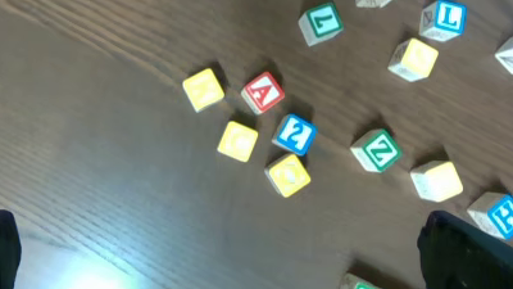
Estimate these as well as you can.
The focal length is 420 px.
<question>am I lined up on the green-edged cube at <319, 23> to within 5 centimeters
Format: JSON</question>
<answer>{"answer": false}</answer>
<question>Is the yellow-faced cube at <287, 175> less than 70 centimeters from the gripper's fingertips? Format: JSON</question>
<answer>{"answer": true}</answer>
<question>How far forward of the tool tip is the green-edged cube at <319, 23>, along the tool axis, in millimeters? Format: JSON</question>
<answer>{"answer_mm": 323}</answer>
